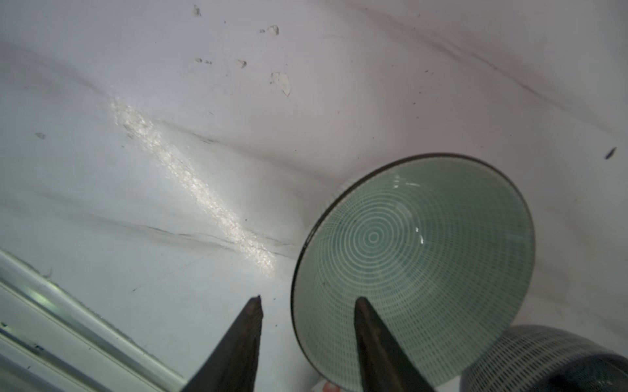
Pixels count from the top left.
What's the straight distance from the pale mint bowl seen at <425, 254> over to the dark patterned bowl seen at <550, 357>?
9.5 centimetres
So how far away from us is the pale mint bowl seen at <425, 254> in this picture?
13.7 centimetres
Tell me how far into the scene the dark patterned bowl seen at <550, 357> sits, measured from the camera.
13.4 centimetres
